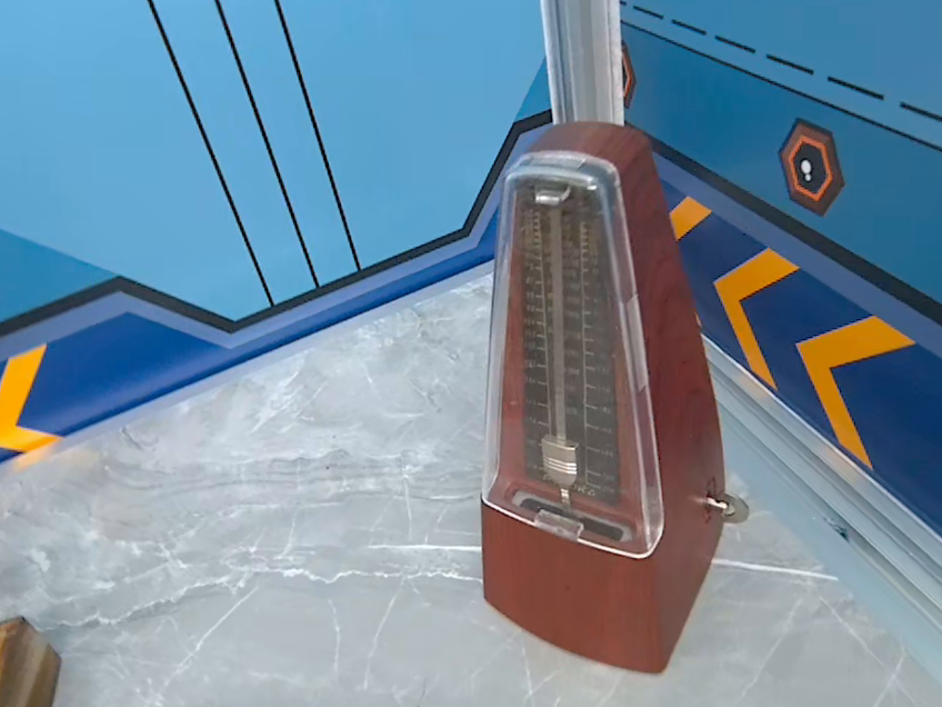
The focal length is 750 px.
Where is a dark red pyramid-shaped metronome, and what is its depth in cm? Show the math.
Position in the image: (605, 475)
Edges: (600, 660), (627, 127)
Span in the image = √((627 - 600)² + (660 - 127)²) = 534 px
Actual span ≈ 20.3 cm
Depth = focal length · actual span / span in the image = 750 · 20.3 / 534 = 28.5 cm
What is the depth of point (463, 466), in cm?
44.3
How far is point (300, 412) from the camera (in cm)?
50.9
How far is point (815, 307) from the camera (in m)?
0.406
